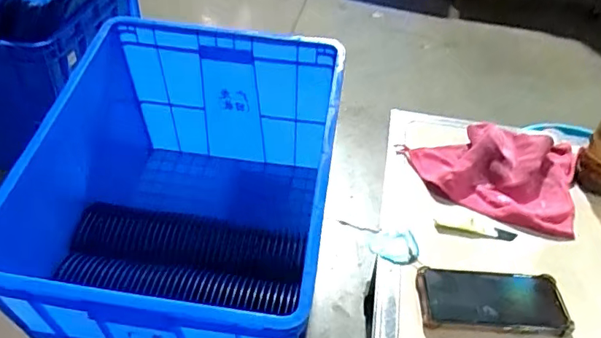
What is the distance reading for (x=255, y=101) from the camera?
1150mm

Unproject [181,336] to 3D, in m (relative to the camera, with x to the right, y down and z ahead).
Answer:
(-0.182, 0.257, 0.791)

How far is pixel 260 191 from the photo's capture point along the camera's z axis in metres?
1.255

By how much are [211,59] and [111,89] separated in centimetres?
24.8

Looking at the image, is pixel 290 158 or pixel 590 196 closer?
pixel 590 196

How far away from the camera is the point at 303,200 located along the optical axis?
48.10 inches

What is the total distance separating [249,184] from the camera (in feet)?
4.150

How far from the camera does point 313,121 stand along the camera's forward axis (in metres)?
1.166

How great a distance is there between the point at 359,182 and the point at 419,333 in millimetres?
943

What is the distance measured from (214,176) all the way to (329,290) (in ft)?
1.291

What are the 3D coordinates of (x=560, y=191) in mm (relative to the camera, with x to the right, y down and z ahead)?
(372, 32, 736)

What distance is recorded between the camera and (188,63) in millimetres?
1110

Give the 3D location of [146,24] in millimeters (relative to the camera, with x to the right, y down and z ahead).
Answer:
(-313, -294, 1046)

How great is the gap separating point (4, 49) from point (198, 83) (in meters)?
0.486

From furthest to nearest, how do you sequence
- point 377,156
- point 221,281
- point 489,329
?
point 377,156 > point 221,281 > point 489,329

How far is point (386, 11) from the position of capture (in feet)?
8.023

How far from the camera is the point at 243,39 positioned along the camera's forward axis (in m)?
1.021

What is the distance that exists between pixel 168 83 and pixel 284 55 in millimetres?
302

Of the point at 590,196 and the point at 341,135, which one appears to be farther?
the point at 341,135

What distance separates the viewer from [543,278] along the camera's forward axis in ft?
2.008

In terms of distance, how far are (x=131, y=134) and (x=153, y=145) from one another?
87 mm

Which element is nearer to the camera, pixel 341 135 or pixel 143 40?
pixel 143 40

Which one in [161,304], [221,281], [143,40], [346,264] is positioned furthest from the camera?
[346,264]
